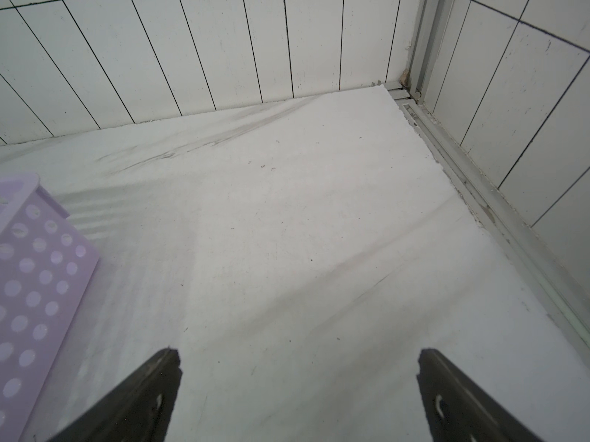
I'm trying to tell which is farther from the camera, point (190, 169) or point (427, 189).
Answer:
Point (190, 169)
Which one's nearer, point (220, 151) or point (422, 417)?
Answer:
Point (422, 417)
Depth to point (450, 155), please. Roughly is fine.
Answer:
About 30 centimeters
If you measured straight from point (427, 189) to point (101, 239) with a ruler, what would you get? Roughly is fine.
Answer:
About 32 centimeters
